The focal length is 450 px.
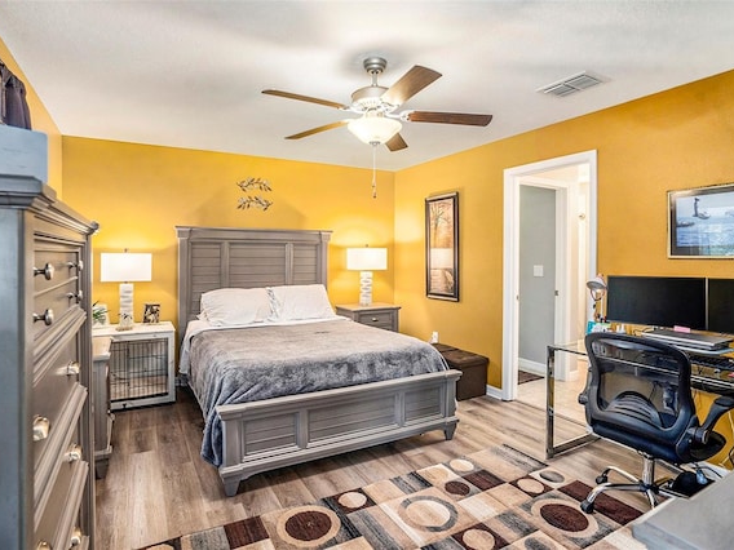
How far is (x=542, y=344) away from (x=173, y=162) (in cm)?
450

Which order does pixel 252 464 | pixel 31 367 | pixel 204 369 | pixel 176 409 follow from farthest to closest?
pixel 176 409 > pixel 204 369 > pixel 252 464 > pixel 31 367

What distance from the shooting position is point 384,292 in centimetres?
600

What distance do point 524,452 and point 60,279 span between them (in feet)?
9.71

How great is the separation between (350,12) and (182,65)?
119 centimetres

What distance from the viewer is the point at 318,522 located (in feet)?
7.63

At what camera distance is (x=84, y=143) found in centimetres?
432

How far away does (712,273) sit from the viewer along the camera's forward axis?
108 inches

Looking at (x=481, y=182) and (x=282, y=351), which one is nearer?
(x=282, y=351)

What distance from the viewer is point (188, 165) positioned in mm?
4731

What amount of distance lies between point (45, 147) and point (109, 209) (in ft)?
12.9

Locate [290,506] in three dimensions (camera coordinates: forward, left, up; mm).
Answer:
(2475, 419, -1271)

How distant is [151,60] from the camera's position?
2650 mm

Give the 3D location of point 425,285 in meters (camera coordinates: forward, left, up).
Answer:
(5.43, -0.72, -0.13)

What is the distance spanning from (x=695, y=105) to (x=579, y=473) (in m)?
2.46

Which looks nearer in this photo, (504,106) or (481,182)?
(504,106)

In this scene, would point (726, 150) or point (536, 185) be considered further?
point (536, 185)

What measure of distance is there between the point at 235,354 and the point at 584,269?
4.22 meters

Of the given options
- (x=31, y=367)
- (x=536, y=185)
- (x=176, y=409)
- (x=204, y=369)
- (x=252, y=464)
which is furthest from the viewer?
(x=536, y=185)

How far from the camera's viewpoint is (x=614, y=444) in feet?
10.7

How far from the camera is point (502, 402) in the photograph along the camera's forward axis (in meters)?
4.23

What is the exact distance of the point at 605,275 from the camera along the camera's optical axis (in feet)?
11.0

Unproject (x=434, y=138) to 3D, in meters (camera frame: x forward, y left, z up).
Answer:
(4.29, -0.65, 1.31)
